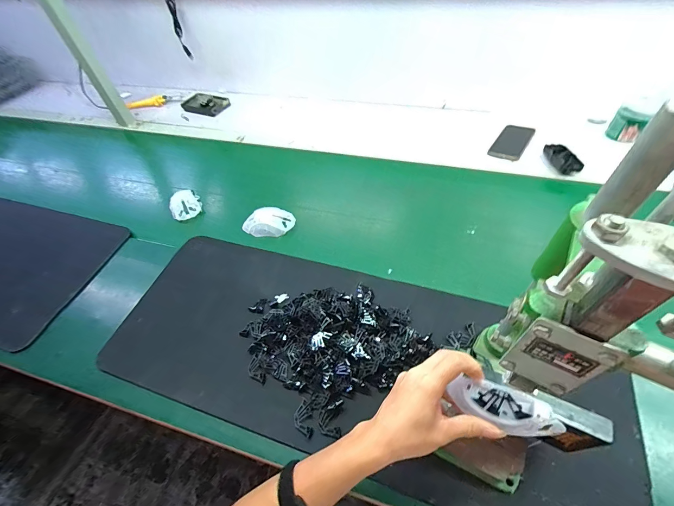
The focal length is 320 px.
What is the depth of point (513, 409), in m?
0.314
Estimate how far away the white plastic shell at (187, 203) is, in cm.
73.5
